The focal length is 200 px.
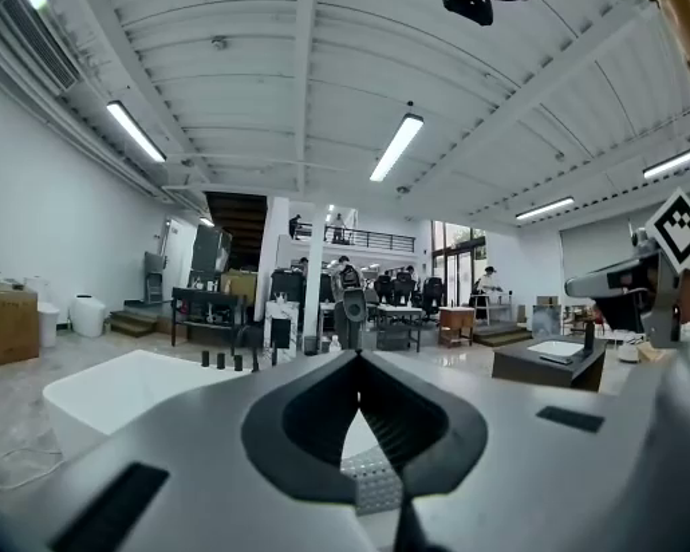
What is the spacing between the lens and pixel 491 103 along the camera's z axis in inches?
49.57

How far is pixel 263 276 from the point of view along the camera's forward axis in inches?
133.51

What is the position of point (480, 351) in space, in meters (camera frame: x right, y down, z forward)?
(2.424, 1.434, 3.193)

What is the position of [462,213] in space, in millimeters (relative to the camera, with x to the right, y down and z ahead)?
(2669, -1372, 4026)

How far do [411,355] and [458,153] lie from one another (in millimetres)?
3073

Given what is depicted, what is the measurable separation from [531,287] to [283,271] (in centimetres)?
589.7

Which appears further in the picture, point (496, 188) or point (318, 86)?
point (496, 188)

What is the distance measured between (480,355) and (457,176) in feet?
9.890

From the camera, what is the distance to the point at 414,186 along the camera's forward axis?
10.007 feet

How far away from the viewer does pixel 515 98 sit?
1063 millimetres

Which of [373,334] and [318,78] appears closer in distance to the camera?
[318,78]

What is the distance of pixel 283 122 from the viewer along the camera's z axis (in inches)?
73.63

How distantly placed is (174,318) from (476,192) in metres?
5.245

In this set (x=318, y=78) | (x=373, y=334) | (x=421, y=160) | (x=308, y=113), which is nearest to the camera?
(x=318, y=78)

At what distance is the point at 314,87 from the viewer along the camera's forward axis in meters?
1.410

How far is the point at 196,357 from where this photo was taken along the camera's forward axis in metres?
2.301

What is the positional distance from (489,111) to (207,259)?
446.3 cm

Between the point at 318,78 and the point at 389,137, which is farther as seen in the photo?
the point at 389,137

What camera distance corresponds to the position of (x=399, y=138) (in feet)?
5.506

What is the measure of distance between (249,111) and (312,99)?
2.407 ft

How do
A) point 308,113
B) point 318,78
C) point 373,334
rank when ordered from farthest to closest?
point 373,334 → point 308,113 → point 318,78

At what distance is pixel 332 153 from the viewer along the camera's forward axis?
2.444m

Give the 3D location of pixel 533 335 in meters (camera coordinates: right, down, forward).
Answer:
(4.393, 1.536, 3.650)
